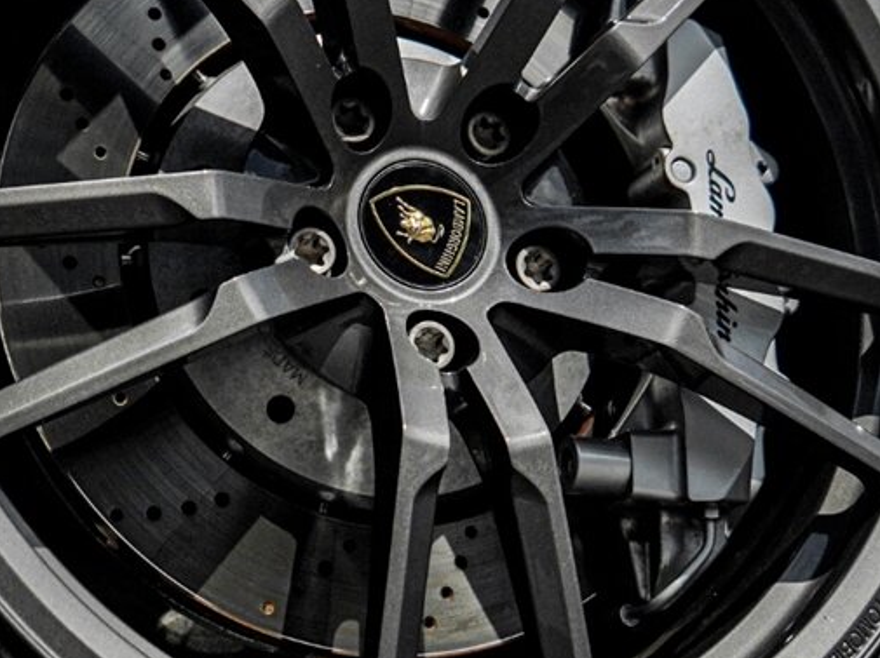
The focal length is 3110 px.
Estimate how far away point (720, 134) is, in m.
1.686
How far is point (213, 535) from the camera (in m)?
1.525
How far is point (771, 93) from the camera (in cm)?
172.2
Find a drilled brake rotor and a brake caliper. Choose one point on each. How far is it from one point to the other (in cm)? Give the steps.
Drilled brake rotor: pixel (260, 396), depth ≈ 151.2 cm
Brake caliper: pixel (668, 418), depth ≈ 163.0 cm
Difference in the image plane ≈ 19.6 cm
Depth difference = 163.0 - 151.2 = 11.8 cm
Straight-line distance = √(difference in the image plane² + depth difference²) = √(19.6² + 11.8²) = 22.9 cm
